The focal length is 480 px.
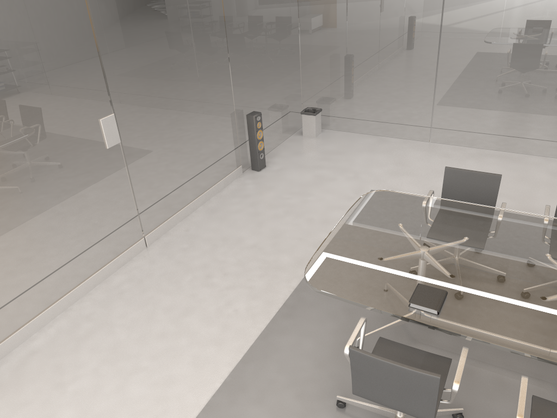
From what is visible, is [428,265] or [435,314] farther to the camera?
[428,265]

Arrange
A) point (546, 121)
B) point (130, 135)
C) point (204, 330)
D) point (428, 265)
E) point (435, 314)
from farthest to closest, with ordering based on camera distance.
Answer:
point (546, 121) → point (130, 135) → point (204, 330) → point (428, 265) → point (435, 314)

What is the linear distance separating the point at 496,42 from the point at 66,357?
5.31m

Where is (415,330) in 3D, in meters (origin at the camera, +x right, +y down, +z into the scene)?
(0.97, 0.86, 3.43)

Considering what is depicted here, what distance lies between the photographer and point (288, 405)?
2946 mm

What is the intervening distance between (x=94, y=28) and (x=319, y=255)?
94.2 inches

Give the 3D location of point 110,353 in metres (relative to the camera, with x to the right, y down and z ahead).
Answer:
(-1.20, 1.03, 3.43)

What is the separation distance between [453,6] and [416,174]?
6.39 feet

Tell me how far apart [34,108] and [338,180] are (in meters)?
3.28

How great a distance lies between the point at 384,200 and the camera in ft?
11.9

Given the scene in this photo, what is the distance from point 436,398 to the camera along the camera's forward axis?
219 centimetres

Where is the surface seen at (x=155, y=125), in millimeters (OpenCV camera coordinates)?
(-1116, -759, 4387)

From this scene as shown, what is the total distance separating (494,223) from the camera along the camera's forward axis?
325cm

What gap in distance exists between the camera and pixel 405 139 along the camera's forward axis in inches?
255

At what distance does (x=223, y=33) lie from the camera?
5.02 meters

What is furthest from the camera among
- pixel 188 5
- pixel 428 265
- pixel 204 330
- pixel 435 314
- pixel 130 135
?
pixel 188 5

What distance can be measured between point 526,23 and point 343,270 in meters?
4.01

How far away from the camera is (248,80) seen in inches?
221

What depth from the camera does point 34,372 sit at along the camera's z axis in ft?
10.9

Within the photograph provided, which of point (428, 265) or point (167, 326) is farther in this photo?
point (167, 326)

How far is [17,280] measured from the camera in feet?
11.3

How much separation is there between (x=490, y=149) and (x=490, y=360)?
11.7ft

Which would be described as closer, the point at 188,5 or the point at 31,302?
the point at 31,302
